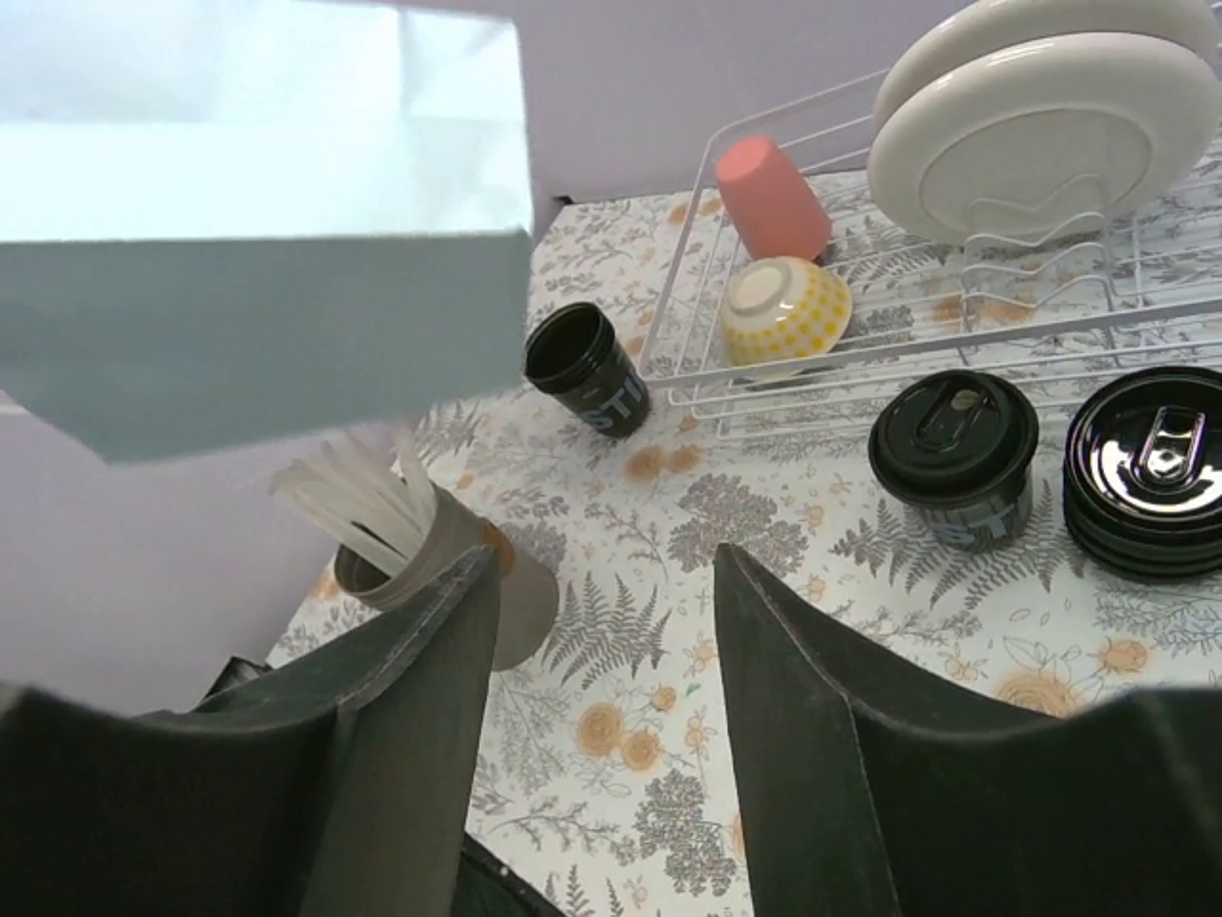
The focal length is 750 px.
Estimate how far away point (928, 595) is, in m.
0.48
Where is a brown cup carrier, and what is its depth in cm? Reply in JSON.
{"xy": [527, 583], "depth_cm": 62.2}
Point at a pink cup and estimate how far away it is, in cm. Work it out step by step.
Position in the image: (774, 209)
Edge pixels: (734, 221), (806, 185)
Apparent span = √((806 - 734)² + (221 - 185)²) = 80 px
Real span ≈ 6.7 cm
Distance from the camera = focal length · real span / apparent span = 750 · 6.7 / 80 = 62.8 cm
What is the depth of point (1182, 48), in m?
0.40
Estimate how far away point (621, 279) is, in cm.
87.1
